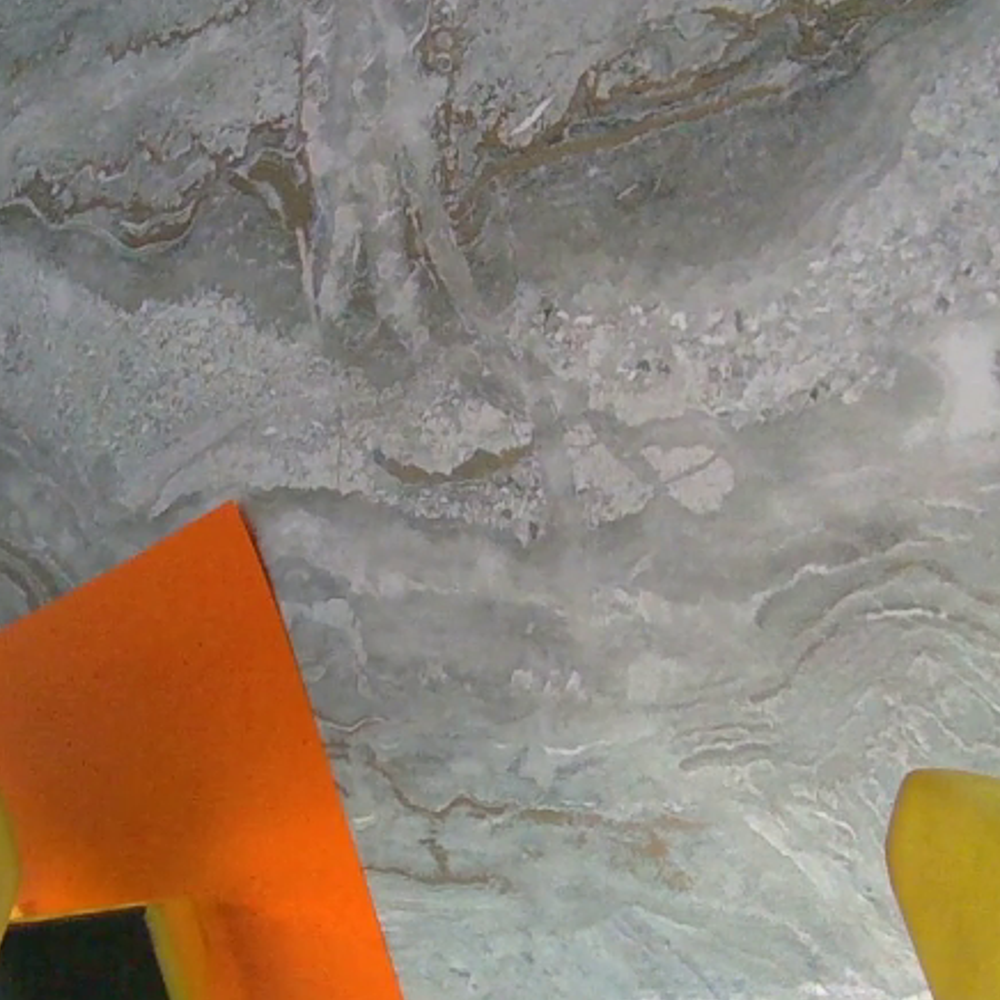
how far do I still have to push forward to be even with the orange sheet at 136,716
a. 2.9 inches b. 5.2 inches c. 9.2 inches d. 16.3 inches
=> b.
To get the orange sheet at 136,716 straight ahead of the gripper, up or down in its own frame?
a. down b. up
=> a.
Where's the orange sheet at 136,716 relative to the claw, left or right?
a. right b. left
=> b.
